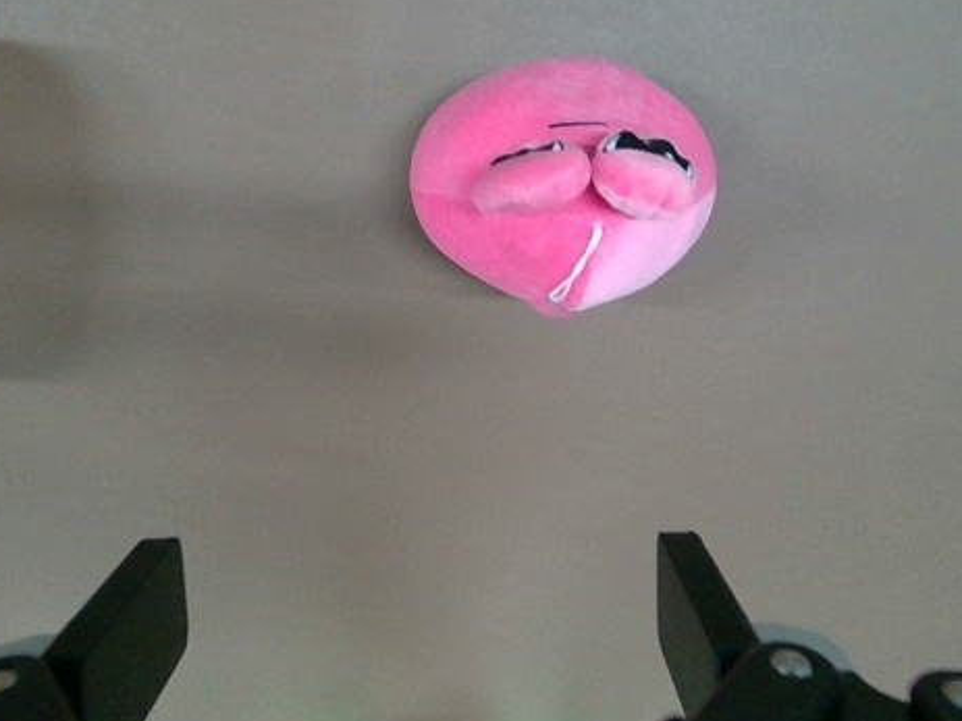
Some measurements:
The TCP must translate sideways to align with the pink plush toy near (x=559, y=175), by 2.2 inches right.
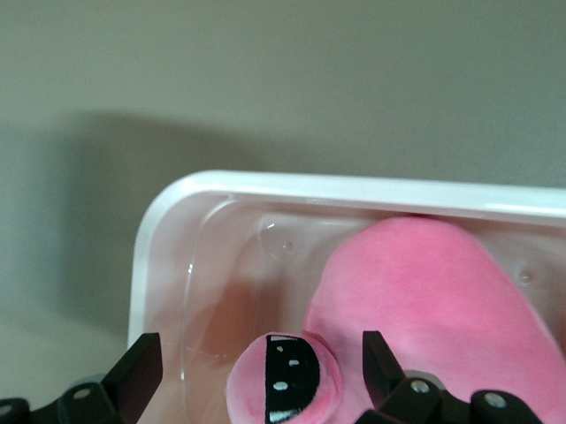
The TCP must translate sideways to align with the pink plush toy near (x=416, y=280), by 3.4 inches right.
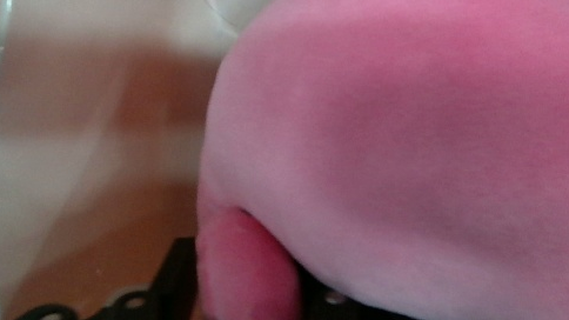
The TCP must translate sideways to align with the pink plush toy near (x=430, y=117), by 1.7 inches right.
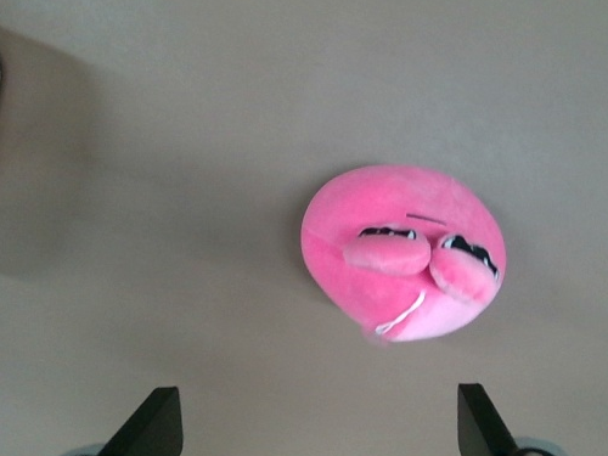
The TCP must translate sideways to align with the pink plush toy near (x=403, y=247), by 1.9 inches right.
